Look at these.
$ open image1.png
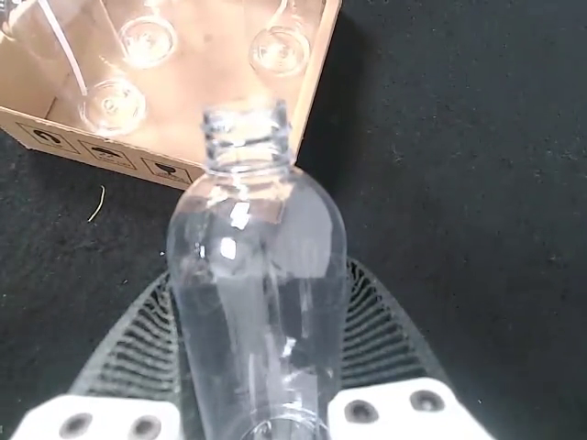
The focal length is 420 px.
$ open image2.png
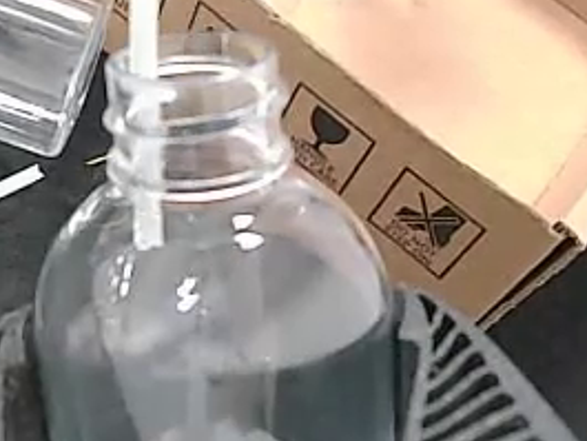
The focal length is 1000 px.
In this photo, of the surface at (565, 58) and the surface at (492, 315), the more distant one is the surface at (565, 58).
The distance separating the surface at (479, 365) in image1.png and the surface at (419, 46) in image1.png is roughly 194 mm.
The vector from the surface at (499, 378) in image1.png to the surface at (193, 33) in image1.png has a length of 263 mm.
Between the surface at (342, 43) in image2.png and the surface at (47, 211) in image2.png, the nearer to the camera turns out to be the surface at (47, 211) in image2.png.
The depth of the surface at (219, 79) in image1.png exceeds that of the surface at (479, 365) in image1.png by 42 mm.
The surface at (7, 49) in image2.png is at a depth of 218 mm.
